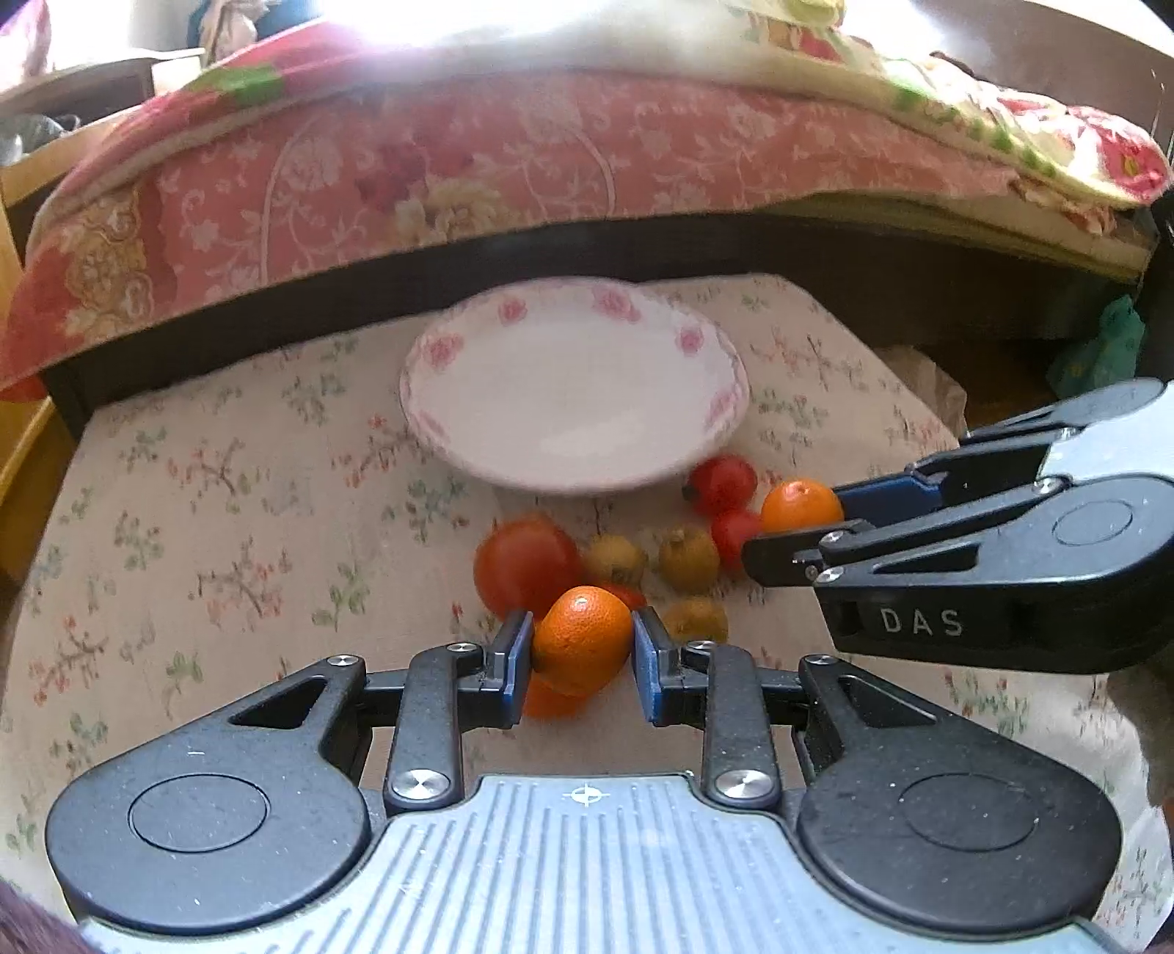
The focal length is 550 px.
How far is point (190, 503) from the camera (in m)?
0.249
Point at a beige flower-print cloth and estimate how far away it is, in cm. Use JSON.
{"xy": [250, 521], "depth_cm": 24.4}
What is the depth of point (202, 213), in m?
0.270
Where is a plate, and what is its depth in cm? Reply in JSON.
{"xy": [556, 385], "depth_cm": 30.9}
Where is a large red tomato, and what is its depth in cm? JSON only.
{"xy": [527, 561], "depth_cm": 19.7}
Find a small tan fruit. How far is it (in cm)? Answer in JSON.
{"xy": [690, 564], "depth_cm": 22.2}
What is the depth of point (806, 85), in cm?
34.2
